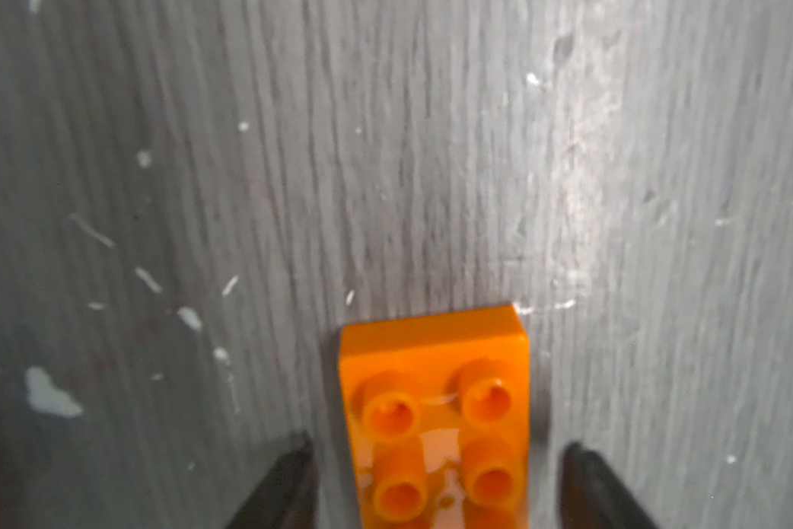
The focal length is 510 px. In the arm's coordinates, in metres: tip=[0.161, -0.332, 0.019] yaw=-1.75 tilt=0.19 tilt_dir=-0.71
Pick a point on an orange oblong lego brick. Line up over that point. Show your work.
Orange oblong lego brick: pixel (441, 475)
Going straight down, the gripper lands at: (430, 485)
Error right in the image ≈ 0.002 m
Error up in the image ≈ 0.005 m
Image right, in the arm's axes = (cos(yaw), sin(yaw)) = (cos(-1.75), sin(-1.75)) = (-0.178, -0.984)
Image up, in the arm's axes = (-sin(yaw), cos(yaw)) = (0.984, -0.178)
Move = error right × image right + error up × image up = 0.002 × (-0.178, -0.984) + 0.005 × (0.984, -0.178) = (0.005, -0.003) m
Goal = tip + move = (0.161, -0.332) + (0.005, -0.003) = (0.166, -0.335) m
Length of the move = √(0.005² + (-0.003)²) = 0.006 m
Lined up already (within 0.02 m)? 0.006 < 0.02, so yes
